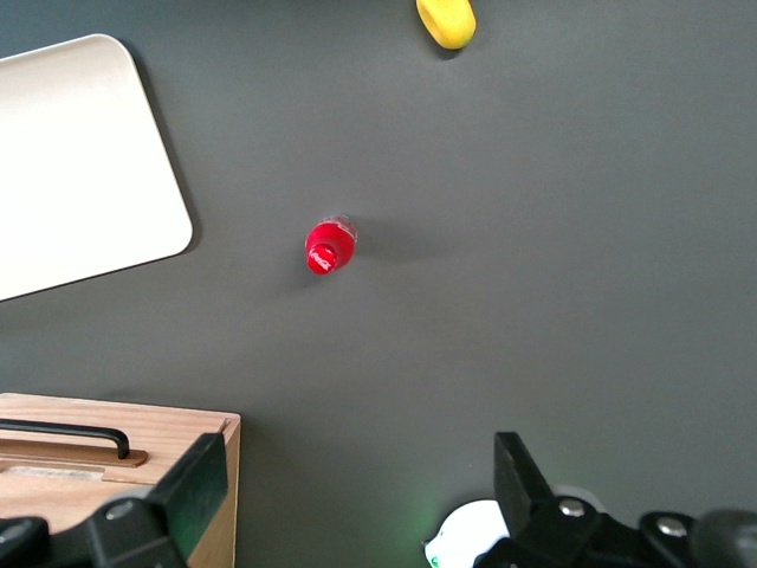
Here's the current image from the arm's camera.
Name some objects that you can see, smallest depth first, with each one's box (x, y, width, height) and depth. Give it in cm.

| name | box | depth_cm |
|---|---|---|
| red bottle | [305, 217, 52, 59] | 45.2 |
| wooden box | [0, 393, 240, 175] | 48.2 |
| white tray | [0, 34, 192, 267] | 55.6 |

